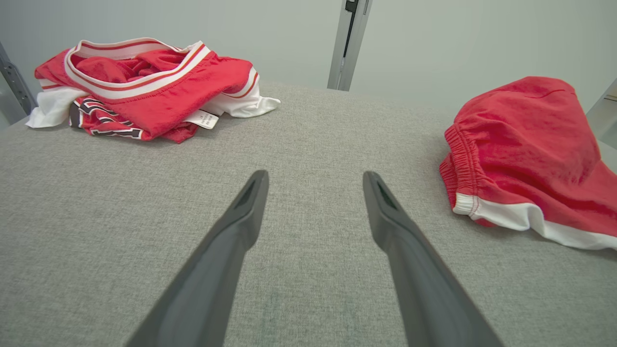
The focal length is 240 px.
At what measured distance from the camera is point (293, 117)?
0.317 meters

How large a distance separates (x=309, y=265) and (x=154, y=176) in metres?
0.160

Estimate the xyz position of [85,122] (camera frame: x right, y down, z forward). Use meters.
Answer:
(-0.240, -0.047, 0.243)

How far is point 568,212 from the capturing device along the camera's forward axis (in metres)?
0.204

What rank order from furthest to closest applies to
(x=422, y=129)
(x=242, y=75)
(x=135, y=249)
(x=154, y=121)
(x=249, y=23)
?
(x=249, y=23)
(x=422, y=129)
(x=242, y=75)
(x=154, y=121)
(x=135, y=249)

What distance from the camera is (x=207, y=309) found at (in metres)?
0.056

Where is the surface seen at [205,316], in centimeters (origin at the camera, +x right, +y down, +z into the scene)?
(-2.5, 3.6, 5.5)

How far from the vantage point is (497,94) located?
233 mm

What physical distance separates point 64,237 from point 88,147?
110 millimetres

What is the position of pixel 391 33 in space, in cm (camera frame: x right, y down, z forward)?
(24.1, -38.4, 67.6)

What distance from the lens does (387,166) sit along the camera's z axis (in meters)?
0.262

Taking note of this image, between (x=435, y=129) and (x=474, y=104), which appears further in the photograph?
(x=435, y=129)

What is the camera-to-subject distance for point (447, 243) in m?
0.197

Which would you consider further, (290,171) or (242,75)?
(242,75)

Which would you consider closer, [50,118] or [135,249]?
[135,249]

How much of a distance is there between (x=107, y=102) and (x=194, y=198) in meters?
0.160

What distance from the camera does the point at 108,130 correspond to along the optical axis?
234 mm

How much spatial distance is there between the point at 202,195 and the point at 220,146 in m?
0.067

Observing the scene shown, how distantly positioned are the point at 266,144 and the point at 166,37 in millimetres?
644

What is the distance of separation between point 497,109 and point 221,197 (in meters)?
0.269

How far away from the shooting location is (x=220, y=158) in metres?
0.238

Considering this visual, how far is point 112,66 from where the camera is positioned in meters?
0.243

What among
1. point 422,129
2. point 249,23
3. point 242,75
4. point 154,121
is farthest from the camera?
point 249,23
